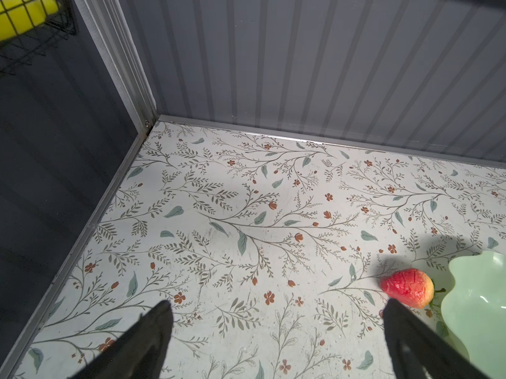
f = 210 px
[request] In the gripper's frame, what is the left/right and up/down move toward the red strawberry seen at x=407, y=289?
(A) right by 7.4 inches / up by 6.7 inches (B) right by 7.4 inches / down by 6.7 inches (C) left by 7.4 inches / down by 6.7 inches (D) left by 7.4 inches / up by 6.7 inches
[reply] (B)
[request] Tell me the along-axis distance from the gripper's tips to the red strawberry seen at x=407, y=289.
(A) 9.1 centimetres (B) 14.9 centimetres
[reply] (B)
